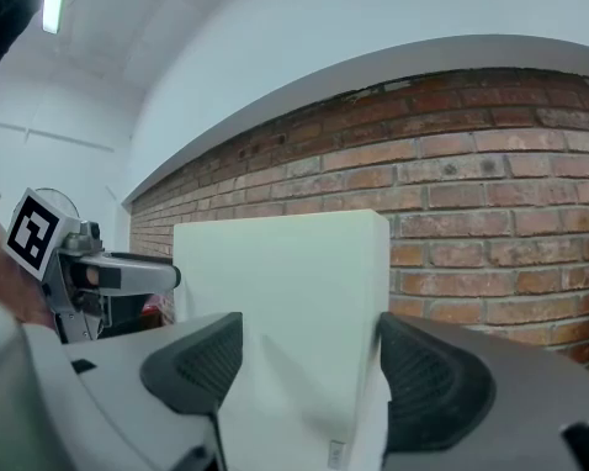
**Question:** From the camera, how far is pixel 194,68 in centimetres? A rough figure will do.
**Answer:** About 77 cm.

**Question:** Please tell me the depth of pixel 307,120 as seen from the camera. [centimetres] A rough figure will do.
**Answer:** About 50 cm.

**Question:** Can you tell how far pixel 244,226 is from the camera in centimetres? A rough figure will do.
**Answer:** About 11 cm.

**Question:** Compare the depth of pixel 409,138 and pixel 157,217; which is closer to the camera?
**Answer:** Pixel 409,138.

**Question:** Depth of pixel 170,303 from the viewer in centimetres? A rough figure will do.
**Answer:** About 103 cm.

